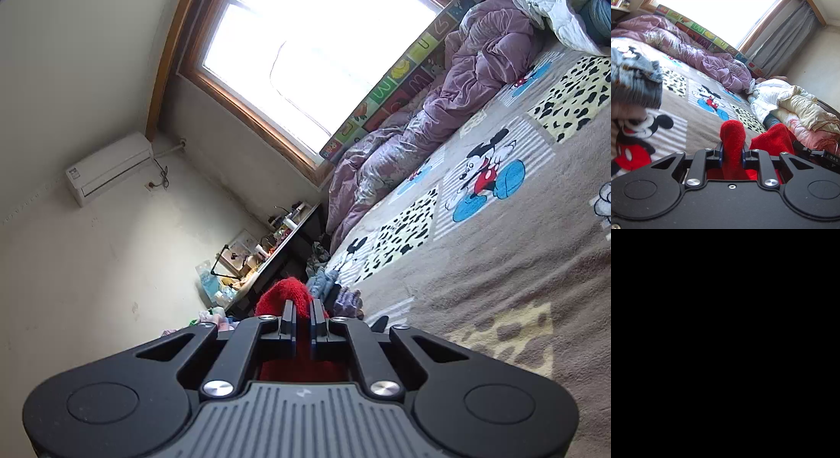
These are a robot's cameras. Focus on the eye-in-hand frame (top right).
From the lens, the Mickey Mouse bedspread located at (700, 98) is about 0.657 m away.
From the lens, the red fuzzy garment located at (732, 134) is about 0.129 m away.
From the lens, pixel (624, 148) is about 0.198 m away.
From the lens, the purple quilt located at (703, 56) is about 1.196 m away.
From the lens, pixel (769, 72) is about 1.733 m away.
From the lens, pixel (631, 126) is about 0.251 m away.
